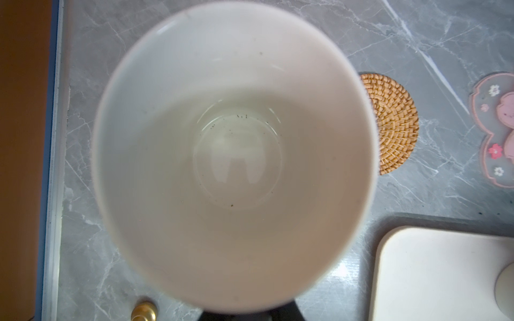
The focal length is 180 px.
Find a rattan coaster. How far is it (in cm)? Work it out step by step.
Pixel: (393, 104)
Edge pixels: (385, 76), (402, 163)
Apparent size = sqrt((402 - 385)^2 + (163 - 76)^2) = 89 px
True size: about 9.4 cm
Depth = focal length * true size / apparent size = 180 * 9.4 / 89 = 19.0 cm
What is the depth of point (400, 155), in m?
0.201
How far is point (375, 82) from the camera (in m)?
0.201
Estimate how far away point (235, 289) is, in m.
0.067
